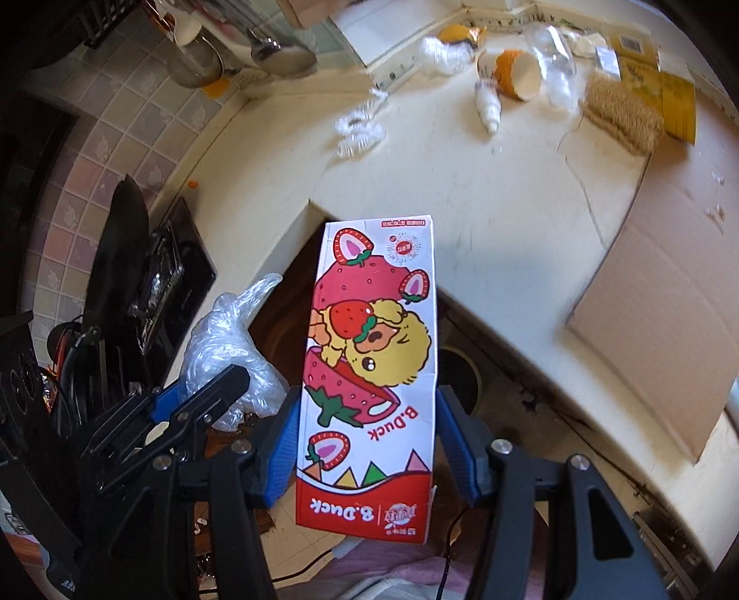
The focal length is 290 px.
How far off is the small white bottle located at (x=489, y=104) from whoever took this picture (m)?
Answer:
Around 0.198 m.
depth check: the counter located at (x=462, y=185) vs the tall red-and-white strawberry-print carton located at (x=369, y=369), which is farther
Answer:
The counter, by depth.
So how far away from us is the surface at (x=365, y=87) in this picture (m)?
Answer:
Looks like 0.297 m.
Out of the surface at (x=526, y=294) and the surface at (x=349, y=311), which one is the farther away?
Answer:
That would be the surface at (x=526, y=294).
